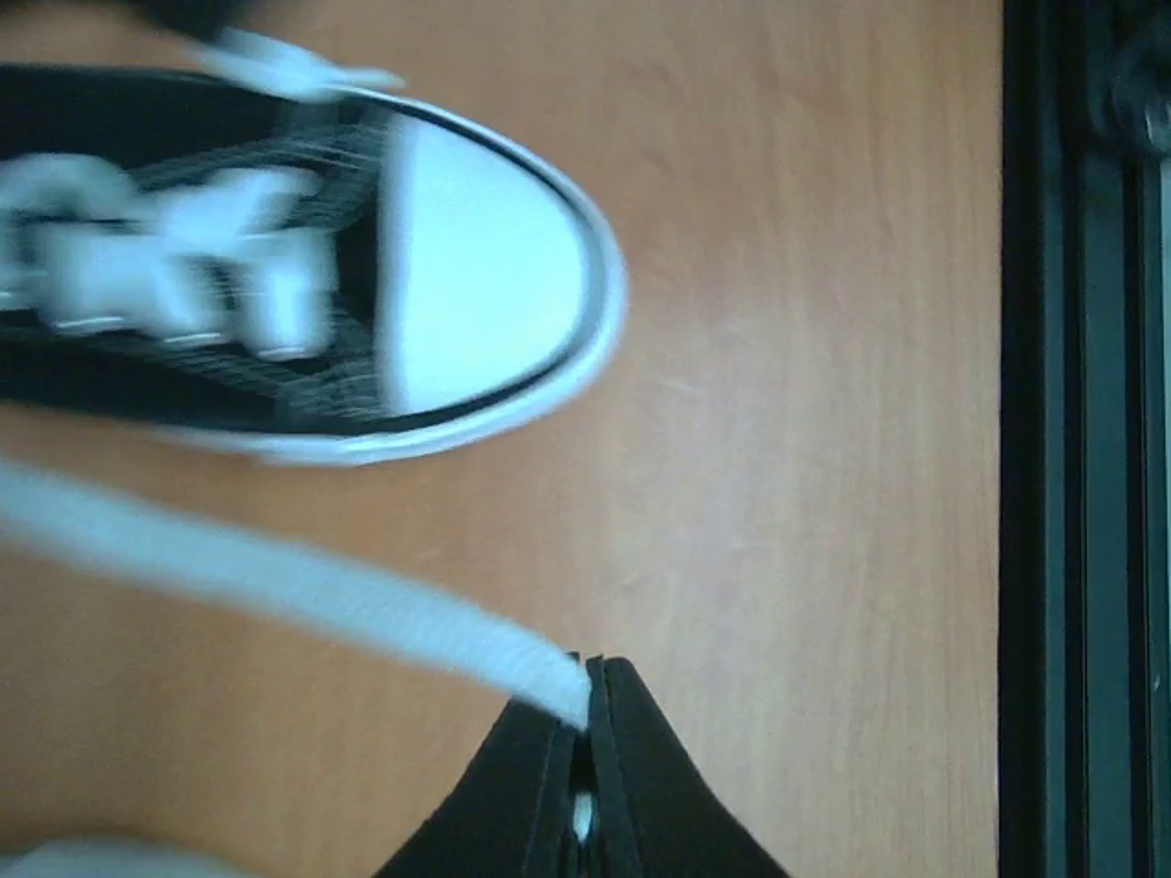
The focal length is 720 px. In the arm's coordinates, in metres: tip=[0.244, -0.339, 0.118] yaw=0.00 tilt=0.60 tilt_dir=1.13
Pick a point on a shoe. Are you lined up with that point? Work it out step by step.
Shoe: pixel (275, 260)
Where the gripper would land if lowered straight down: (583, 700)
Offset right in the picture: about -0.048 m
Offset up in the picture: about 0.074 m
Picture right, in the arm's axes = (cos(yaw), sin(yaw)) = (cos(0.00), sin(0.00)) = (1.000, 0.000)
Picture up, in the arm's axes = (-sin(yaw), cos(yaw)) = (0.000, 1.000)
Move = offset right * picture right + offset up * picture up = -0.048 * (1.000, 0.000) + 0.074 * (0.000, 1.000) = (-0.048, 0.074) m
Target = tip + move = (0.244, -0.339) + (-0.048, 0.074) = (0.196, -0.265) m
Distance to move = sqrt((-0.048)^2 + 0.074^2) = 0.088 m
Lined up (within 0.02 m)? 0.088 >= 0.02, so no
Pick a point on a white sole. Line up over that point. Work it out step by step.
White sole: pixel (282, 449)
Where the gripper would land if lowered straight down: (583, 700)
Offset right in the picture: about -0.048 m
Offset up in the picture: about 0.039 m
Picture right, in the arm's axes = (cos(yaw), sin(yaw)) = (cos(0.00), sin(0.00)) = (1.000, 0.000)
Picture up, in the arm's axes = (-sin(yaw), cos(yaw)) = (0.000, 1.000)
Move = offset right * picture right + offset up * picture up = -0.048 * (1.000, 0.000) + 0.039 * (0.000, 1.000) = (-0.048, 0.039) m
Target = tip + move = (0.244, -0.339) + (-0.048, 0.039) = (0.196, -0.300) m
Distance to move = sqrt((-0.048)^2 + 0.039^2) = 0.062 m
Already lined up (within 0.02 m)? 0.062 >= 0.02, so no
